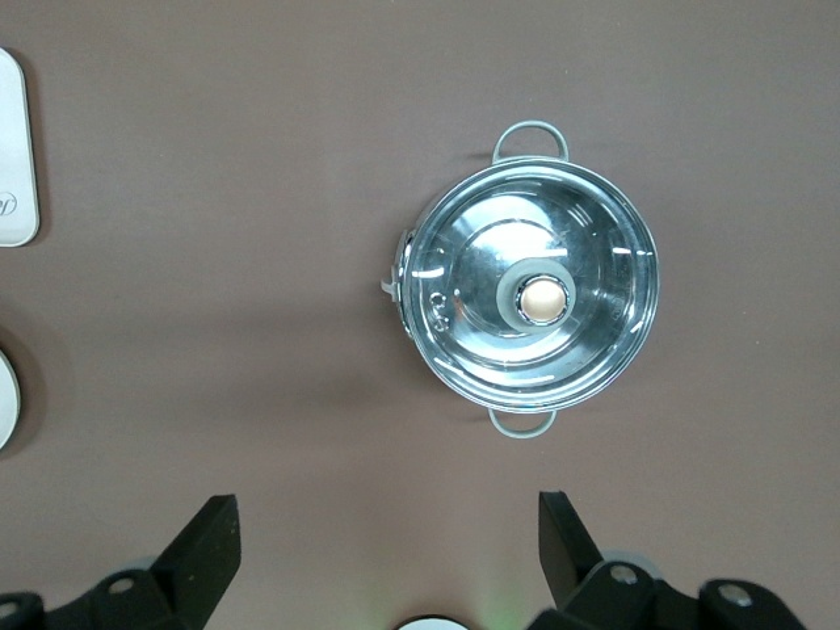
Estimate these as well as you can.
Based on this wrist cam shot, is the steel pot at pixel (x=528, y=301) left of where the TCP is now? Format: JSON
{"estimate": false}

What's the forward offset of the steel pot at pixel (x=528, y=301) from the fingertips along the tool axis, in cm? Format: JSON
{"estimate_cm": 27.1}

